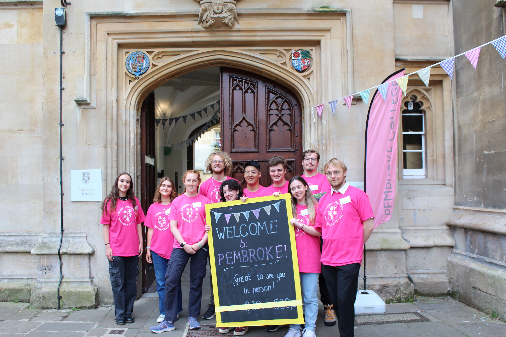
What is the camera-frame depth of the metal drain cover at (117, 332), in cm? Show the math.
Edges: (108, 333), (126, 329)
True span parallel to the image plane ≈ 20.8 cm
Span in the image = √((126 - 108)² + (333 - 329)²) = 18 px
Focal length ≈ 340 px
Distance from the camera = focal length · true span / span in the image = 340 · 20.8 / 18 = 392.9 cm
